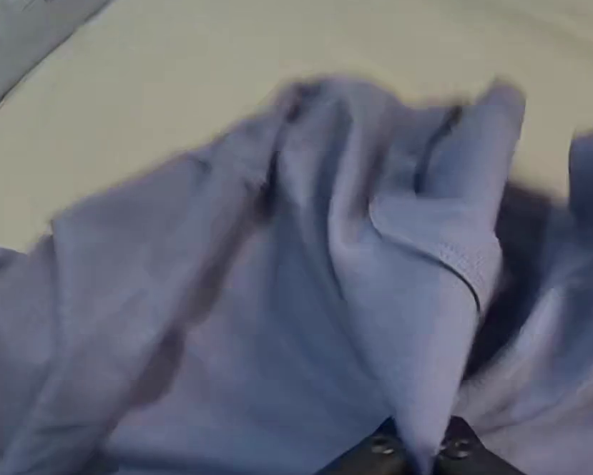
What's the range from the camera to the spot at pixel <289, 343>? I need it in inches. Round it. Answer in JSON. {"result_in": 6}
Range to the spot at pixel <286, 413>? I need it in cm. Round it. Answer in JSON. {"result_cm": 13}
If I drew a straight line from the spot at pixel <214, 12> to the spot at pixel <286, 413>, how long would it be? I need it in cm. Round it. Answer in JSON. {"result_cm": 35}
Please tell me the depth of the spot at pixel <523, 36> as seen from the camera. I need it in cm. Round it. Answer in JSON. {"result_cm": 21}
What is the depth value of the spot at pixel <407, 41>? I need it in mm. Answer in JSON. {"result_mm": 235}
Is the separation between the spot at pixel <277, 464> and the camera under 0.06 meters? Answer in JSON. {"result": false}
